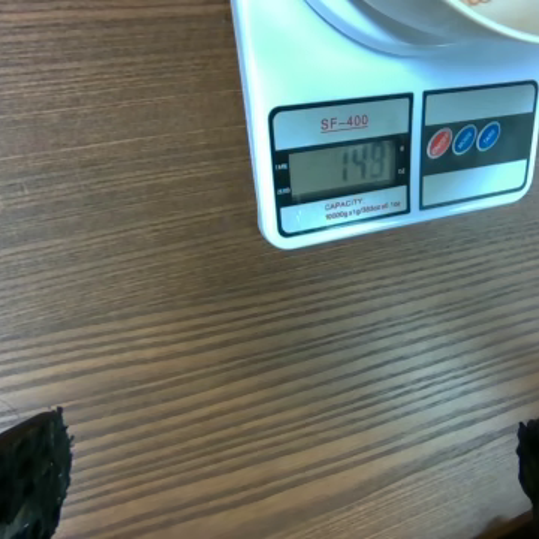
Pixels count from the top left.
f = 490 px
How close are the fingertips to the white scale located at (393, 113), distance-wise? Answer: 161 mm from the fingertips.
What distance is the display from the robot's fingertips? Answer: It measures 146 mm.
